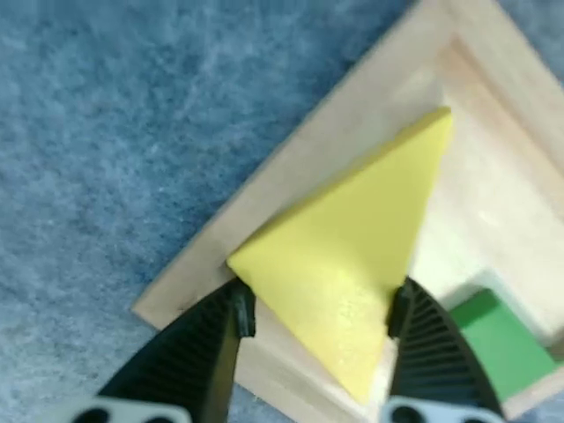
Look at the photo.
- the spot at 242,233 distance from viewpoint: 0.109 meters.
- the yellow triangle @ 353,255 depth estimate: 0.109 meters.
- the tray @ 353,114 depth from viewpoint: 0.096 meters.
- depth of the spot at 299,387: 0.135 meters.
- the tray @ 353,114 ↔ the spot at 429,389 distance: 0.063 meters.
- farther target (the spot at 298,404, the spot at 429,389): The spot at 298,404.
